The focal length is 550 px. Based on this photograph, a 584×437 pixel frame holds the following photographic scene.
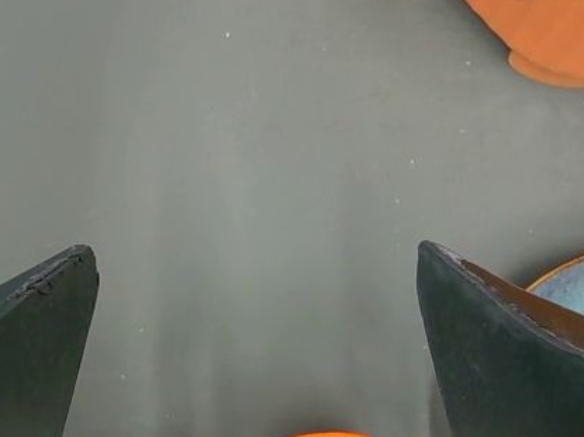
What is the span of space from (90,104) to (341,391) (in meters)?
0.244

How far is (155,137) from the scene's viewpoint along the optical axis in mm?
356

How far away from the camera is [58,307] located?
11.9cm

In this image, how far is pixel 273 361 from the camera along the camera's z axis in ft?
1.064

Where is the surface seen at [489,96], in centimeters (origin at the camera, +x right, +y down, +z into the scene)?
(12.8, -8.0, 36.2)

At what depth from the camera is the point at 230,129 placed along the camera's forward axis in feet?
1.172

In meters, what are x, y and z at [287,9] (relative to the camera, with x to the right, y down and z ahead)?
(-0.003, -0.147, 0.378)

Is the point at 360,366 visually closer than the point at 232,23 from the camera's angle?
Yes

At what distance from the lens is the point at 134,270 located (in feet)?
1.102

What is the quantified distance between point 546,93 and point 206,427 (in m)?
0.297

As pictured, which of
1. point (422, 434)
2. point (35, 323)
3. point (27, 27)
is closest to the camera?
point (35, 323)

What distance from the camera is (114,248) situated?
339 millimetres

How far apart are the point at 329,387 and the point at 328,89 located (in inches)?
7.36

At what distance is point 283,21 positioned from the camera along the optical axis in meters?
0.375

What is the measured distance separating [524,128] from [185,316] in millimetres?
243

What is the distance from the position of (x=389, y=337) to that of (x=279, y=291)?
0.069m

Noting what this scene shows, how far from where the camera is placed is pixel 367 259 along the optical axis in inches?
13.31

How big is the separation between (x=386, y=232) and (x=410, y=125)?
7.3cm

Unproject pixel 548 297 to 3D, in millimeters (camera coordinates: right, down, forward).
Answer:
(139, 42, 312)

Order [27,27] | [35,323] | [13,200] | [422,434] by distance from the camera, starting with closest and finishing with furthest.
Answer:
[35,323] → [422,434] → [13,200] → [27,27]

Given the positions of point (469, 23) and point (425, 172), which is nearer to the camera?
point (425, 172)

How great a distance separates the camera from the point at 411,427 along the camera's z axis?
317 millimetres

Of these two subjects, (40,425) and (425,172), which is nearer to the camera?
(40,425)
